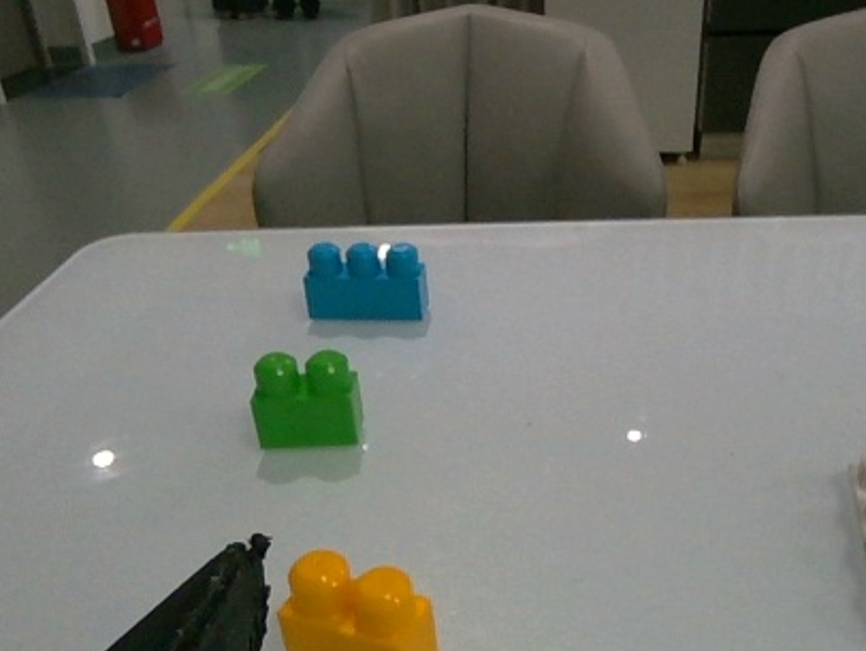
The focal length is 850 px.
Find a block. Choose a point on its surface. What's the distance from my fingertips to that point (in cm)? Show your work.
Where the fingertips would meet: pixel (587, 529), depth ≈ 10.2 cm
Block: pixel (363, 634), depth ≈ 37.0 cm
Forward = object depth − fingertip depth = 37.0 − 10.2 = 26.8 cm
Right of the fingertips ≈ -7.4 cm
Down from the fingertips ≈ 10.3 cm
Straight-line distance = √(forward² + right² + down²) = √(26.8² + (-7.4)² + 10.3²) = 29.6 cm
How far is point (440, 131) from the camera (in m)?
1.056
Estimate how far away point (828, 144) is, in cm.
102.3
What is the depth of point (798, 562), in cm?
45.0
